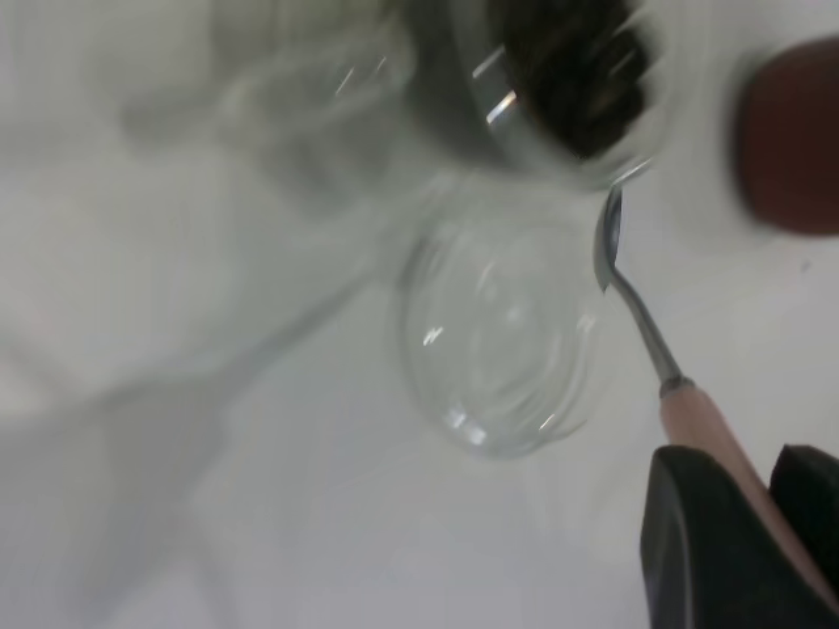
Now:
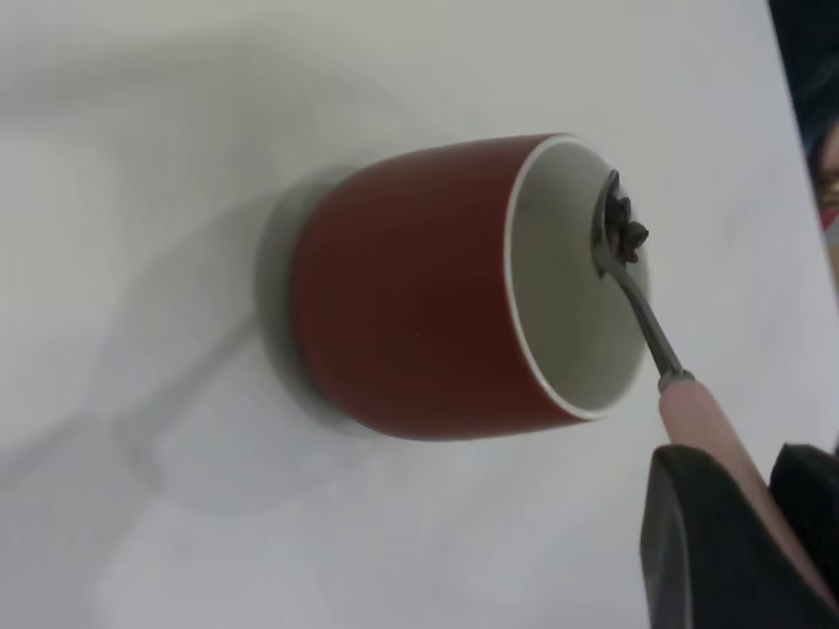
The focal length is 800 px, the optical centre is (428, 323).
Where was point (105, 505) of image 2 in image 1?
[639, 223]
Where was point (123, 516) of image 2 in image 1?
[646, 234]
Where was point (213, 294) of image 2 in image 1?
[693, 115]
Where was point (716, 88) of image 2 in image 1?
out of view
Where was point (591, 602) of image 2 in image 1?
out of view
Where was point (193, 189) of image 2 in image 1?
[691, 45]
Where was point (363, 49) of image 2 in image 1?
out of view
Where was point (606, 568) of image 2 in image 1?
out of view
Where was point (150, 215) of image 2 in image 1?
[672, 55]
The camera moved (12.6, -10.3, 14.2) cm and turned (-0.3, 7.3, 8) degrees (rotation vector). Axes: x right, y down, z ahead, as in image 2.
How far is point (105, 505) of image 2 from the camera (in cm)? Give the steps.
Match in image 1: (639, 223)
Lens distortion: small
Corrected for the turn = (639, 223) rotated by (0.3, -7.3, -8) degrees = (518, 200)
Disparity in x = 518 − 105 = 413 px
Pixels from centre = 518 − 428 = 90 px
Depth = (focal length × move right − pixels from centre × move ahead) ÷ disparity = (800 × 12.6 − 90 × 14.2) ÷ 413 = (10080 − 1278) ÷ 413 = 8802 ÷ 413 = 21.3 cm
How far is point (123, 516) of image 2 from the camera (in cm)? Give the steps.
Match in image 1: (646, 234)
Lens distortion: small
Corrected for the turn = (646, 234) rotated by (0.3, -7.3, -8) degrees = (526, 210)
Disparity in x = 526 − 123 = 403 px
Pixels from centre = 526 − 428 = 98 px
Depth = (focal length × move right − pixels from centre × move ahead) ÷ disparity = (800 × 12.6 − 98 × 14.2) ÷ 403 = (10080 − 1391.6) ÷ 403 = 8688.4 ÷ 403 = 21.6 cm
